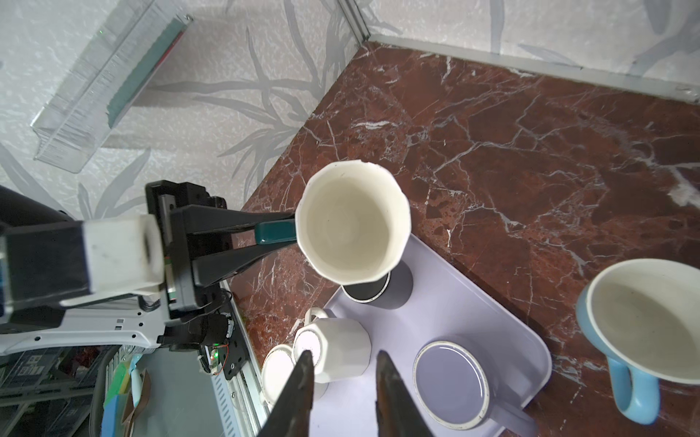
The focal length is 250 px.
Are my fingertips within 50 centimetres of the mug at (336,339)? yep
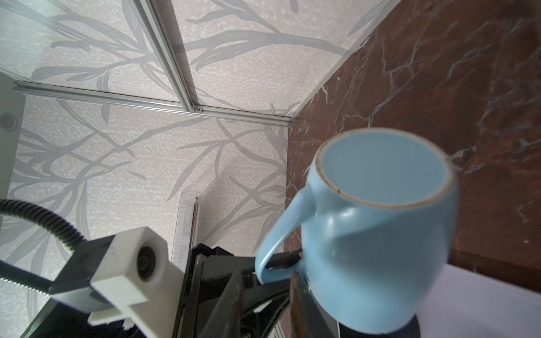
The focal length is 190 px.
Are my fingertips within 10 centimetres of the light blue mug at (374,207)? yep
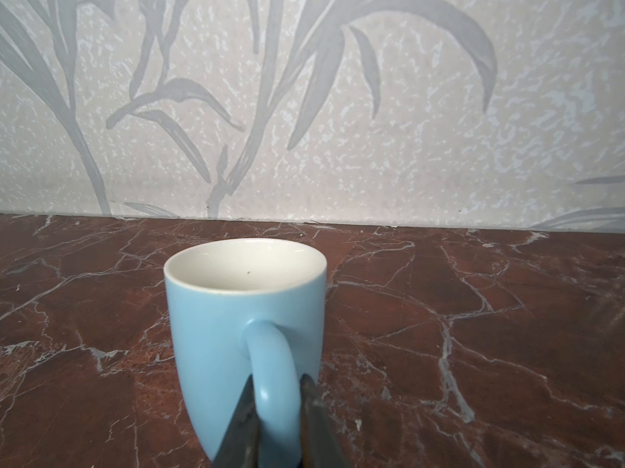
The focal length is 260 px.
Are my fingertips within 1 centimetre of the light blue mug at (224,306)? nope
